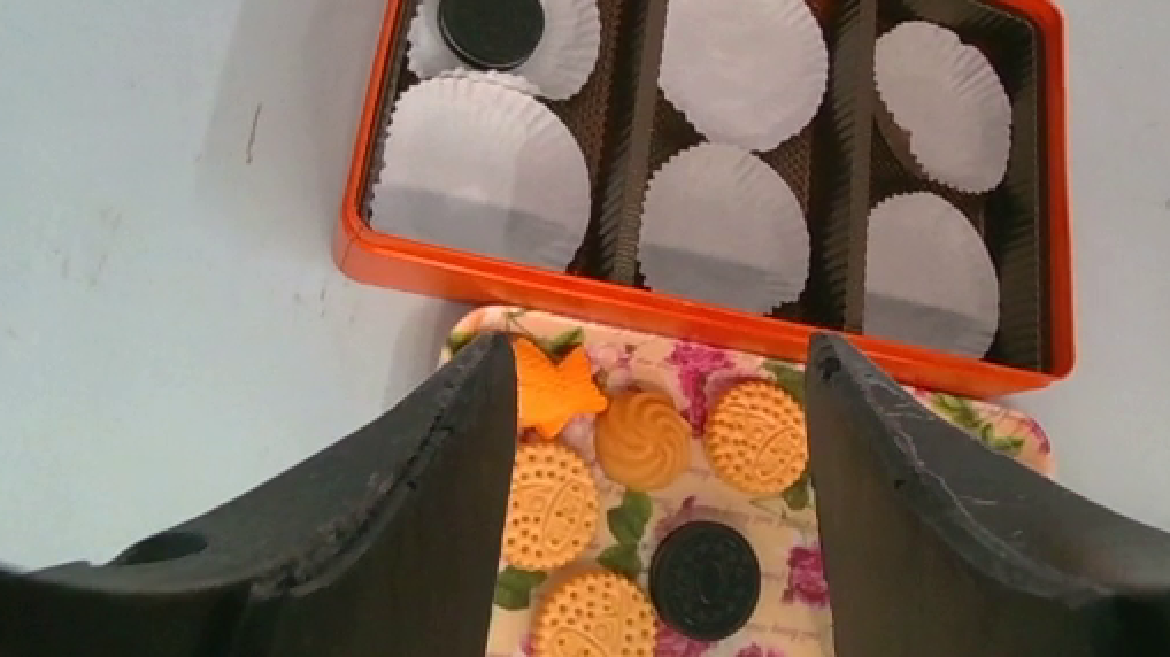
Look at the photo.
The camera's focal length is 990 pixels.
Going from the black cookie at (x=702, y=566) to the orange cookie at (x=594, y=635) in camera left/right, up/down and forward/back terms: 1.6 inches to the left, 0.8 inches down and 0.8 inches back.
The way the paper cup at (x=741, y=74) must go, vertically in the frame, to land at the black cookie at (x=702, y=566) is down.
